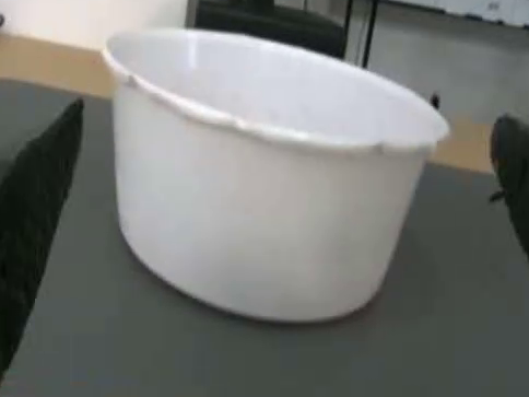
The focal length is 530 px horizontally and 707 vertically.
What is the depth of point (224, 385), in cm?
26.2
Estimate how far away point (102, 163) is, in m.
0.444
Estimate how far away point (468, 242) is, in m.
0.457
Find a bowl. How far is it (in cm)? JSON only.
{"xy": [268, 158], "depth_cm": 26.3}
